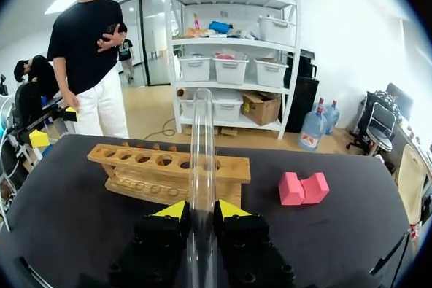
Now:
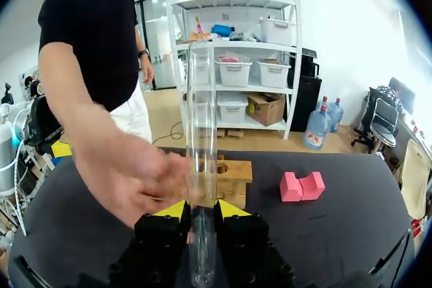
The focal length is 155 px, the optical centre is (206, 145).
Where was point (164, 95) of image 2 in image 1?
[158, 92]
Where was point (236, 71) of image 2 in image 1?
[232, 69]
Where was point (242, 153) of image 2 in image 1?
[237, 150]
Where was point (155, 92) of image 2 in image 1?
[149, 88]
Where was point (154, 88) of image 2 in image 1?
[148, 84]
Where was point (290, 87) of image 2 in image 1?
[287, 87]
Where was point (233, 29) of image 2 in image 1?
[231, 26]
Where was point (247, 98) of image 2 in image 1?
[242, 96]
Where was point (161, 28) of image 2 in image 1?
[159, 24]
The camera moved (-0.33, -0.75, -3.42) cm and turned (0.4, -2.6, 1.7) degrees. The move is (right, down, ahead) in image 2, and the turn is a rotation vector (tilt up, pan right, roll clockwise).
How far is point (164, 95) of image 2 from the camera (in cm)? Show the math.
Same point in image 1: (158, 92)
Lens distortion: too large to triangulate
Depth ~ 298.4 cm
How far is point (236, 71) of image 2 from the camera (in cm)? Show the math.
Same point in image 1: (232, 69)
Lens distortion: too large to triangulate
Depth ~ 119.3 cm
